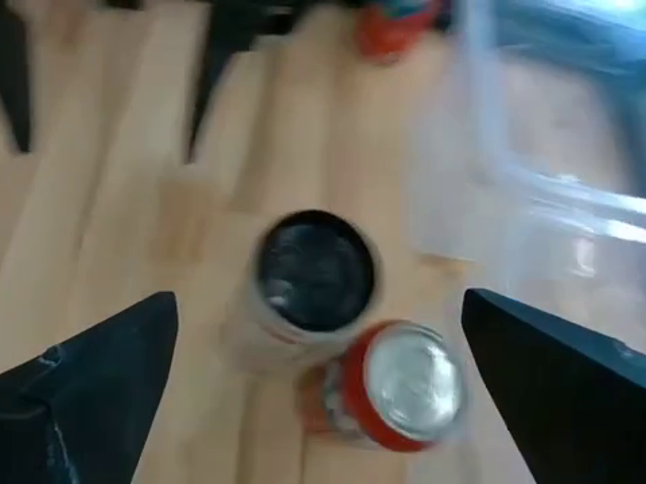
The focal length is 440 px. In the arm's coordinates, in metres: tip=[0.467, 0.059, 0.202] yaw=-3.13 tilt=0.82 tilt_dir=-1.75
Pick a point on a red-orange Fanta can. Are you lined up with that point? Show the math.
Red-orange Fanta can: at (395, 20)
Spot straight below the gripper: (242, 400)
Error right in the picture: about 0.123 m
Error up in the picture: about 0.336 m
Picture right, in the arm's axes = (cos(yaw), sin(yaw)) = (cos(-3.13), sin(-3.13)) = (-1.000, -0.012)
Picture up, in the arm's axes = (-sin(yaw), cos(yaw)) = (0.012, -1.000)
Move = error right * picture right + error up * picture up = 0.123 * (-1.000, -0.012) + 0.336 * (0.012, -1.000) = (-0.119, -0.337) m
New position = tip + move = (0.467, 0.059) + (-0.119, -0.337) = (0.348, -0.278) m
Distance to move = sqrt((-0.119)^2 + (-0.337)^2) = 0.357 m
Lined up (within 0.02 m)? 0.357 >= 0.02, so no
